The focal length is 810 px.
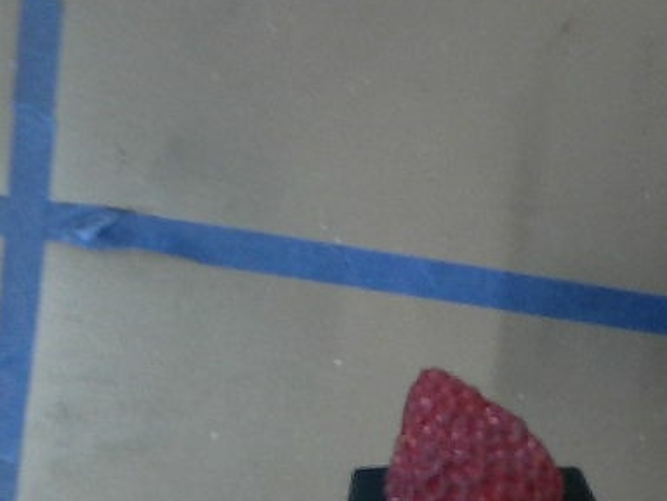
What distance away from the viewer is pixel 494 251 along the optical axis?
0.200 m

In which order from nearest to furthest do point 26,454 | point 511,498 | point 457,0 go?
point 511,498 → point 457,0 → point 26,454

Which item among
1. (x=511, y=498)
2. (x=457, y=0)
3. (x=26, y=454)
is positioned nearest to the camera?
(x=511, y=498)

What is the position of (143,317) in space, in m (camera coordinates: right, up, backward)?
(-0.047, -0.017, -0.207)

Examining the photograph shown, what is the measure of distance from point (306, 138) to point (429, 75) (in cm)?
3.4

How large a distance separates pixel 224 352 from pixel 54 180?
0.193 feet

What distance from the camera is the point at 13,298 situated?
0.207 metres

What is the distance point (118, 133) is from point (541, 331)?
4.55 inches

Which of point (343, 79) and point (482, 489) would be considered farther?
point (343, 79)

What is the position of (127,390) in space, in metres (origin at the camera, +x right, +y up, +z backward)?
(-0.052, -0.035, -0.210)

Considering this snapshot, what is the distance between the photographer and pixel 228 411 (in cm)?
21.0

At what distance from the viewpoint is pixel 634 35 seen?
7.49 inches

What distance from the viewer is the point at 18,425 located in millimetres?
213

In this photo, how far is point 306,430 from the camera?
209 mm

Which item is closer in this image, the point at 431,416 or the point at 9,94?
the point at 431,416

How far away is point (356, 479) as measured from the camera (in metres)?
0.156

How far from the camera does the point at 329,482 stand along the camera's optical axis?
0.211 meters

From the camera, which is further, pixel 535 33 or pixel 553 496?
pixel 535 33

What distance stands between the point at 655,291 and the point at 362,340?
0.076 m

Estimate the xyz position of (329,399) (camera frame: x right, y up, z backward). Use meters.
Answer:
(-0.001, -0.038, -0.208)

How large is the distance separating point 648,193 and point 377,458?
3.80 inches

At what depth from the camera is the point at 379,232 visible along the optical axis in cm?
20.1

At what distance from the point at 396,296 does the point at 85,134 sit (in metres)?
0.085
